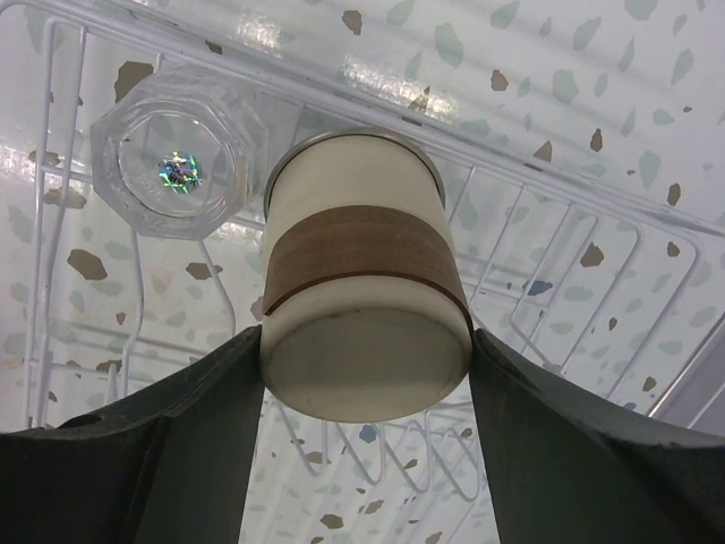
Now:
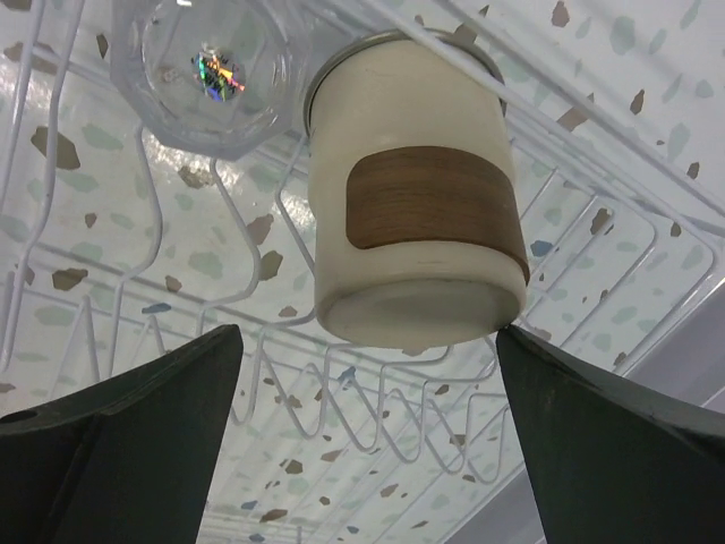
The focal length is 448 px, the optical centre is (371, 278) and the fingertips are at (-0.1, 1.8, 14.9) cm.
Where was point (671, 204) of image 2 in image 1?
[652, 223]
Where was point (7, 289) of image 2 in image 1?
[62, 384]
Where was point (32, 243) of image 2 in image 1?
[77, 343]
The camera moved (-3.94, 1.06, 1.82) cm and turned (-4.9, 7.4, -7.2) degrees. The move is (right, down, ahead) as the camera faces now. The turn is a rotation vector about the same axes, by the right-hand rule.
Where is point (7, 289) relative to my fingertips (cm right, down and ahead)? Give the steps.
Match in image 1: (62, 384)
Lens distortion: small
Corrected for the turn = (62, 384) rotated by (4.9, -7.4, 7.2) degrees = (-37, 307)
Parallax in x = -37 - 7 = -44 px
Pixels from centre = -37 - 371 = -408 px
Depth = (focal length · move right - pixels from centre · move ahead) / parallax = (448 · (-3.94) - (-408) · 1.82) / (-44) = (-1765.12 - (-742.56)) / (-44) = -1022.56 / (-44) = 23.2 cm
Right of the camera ≈ -19.2 cm
Down from the camera ≈ 0.6 cm
From the fingertips = (right, down, depth) - fingertips = (-19.2, 0.6, 23.2) - (-0.1, 1.8, 14.9) = (-19.1, -1.2, 8.3) cm
Between the fingers? no
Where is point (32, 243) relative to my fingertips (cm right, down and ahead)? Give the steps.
Match in image 1: (77, 343)
Lens distortion: small
Corrected for the turn = (77, 343) rotated by (4.9, -7.4, 7.2) degrees = (-16, 264)
Parallax in x = -16 - 32 = -48 px
Pixels from centre = -16 - 371 = -387 px
Depth = (focal length · move right - pixels from centre · move ahead) / parallax = (448 · (-3.94) - (-387) · 1.82) / (-48) = (-1765.12 - (-704.34)) / (-48) = -1060.78 / (-48) = 22.1 cm
Right of the camera ≈ -17.0 cm
Down from the camera ≈ -1.8 cm
From the fingertips = (right, down, depth) - fingertips = (-17.0, -1.8, 22.1) - (-0.1, 1.8, 14.9) = (-16.9, -3.6, 7.2) cm
Between the fingers? no
